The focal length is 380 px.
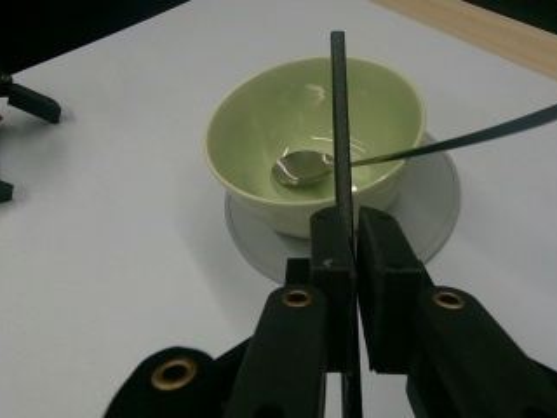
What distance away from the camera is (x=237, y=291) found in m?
0.23

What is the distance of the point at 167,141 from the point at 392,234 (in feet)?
0.93

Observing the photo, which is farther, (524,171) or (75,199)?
(75,199)

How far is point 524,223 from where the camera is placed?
8.64 inches

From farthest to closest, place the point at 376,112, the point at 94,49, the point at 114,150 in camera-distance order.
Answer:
the point at 94,49 > the point at 114,150 > the point at 376,112

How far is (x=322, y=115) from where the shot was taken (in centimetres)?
26.2

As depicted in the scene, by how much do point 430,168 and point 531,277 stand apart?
9.3cm

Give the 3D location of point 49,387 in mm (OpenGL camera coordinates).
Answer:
(-126, -99, -220)

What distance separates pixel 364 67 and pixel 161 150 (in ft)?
0.60

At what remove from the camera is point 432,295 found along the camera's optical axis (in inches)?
2.64

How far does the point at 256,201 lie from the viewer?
0.18 meters

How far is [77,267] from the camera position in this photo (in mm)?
268

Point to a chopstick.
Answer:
(340, 122)

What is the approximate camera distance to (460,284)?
0.21 m

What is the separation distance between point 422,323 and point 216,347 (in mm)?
171

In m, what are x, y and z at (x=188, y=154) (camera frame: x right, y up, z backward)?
(-0.073, 0.045, -0.318)

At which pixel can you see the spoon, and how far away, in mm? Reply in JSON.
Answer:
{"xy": [305, 166], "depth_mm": 256}

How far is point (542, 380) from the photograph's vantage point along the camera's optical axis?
4.7cm

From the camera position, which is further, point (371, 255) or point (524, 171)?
point (524, 171)
